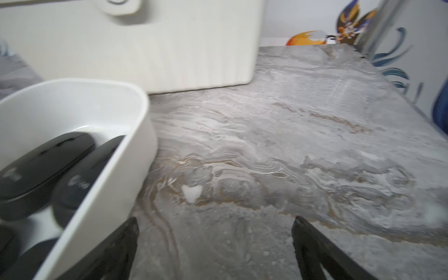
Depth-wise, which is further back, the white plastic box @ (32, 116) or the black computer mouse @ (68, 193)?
white plastic box

